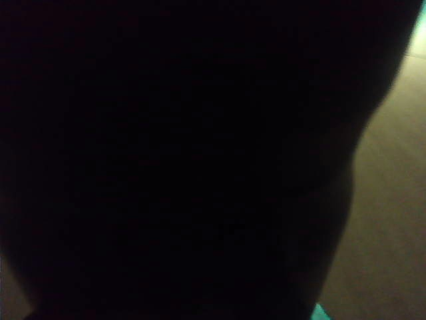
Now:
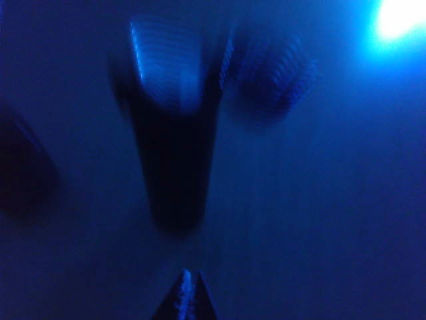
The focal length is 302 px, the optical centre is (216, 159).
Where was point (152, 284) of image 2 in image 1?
out of view
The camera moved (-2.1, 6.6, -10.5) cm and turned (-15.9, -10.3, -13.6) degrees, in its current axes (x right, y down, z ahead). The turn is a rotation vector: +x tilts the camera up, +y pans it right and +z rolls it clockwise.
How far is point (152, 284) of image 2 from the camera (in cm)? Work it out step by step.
In image 1: out of view, so can't triangulate
Depth by eye ≈ 31.4 cm
